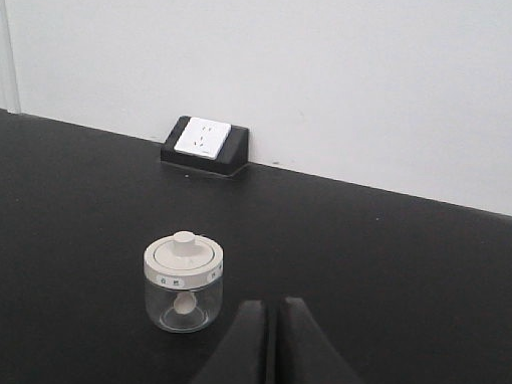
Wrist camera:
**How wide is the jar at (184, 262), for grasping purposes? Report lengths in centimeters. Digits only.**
7.6

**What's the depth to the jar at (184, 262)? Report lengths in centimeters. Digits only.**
48.9

